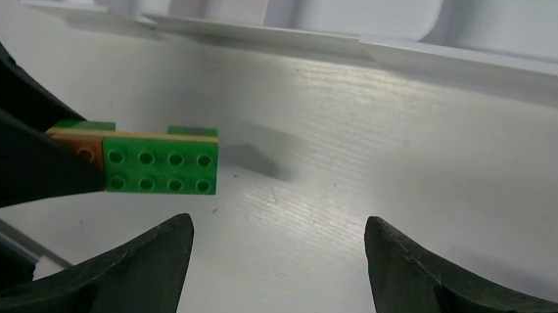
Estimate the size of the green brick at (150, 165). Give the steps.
Actual size: about 6.2 cm
Edge pixels: (105, 164), (216, 168)
Apparent size = sqrt((216 - 105)^2 + (168 - 164)^2) = 111 px
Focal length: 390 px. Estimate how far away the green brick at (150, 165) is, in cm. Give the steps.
Depth = focal length * actual size / apparent size = 390 * 6.2 / 111 = 21.8 cm
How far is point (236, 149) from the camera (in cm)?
29.0
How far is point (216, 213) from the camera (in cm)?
30.0
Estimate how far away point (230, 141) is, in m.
0.29
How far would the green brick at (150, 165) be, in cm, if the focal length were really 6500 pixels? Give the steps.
Depth = focal length * actual size / apparent size = 6500 * 6.2 / 111 = 363.1 cm
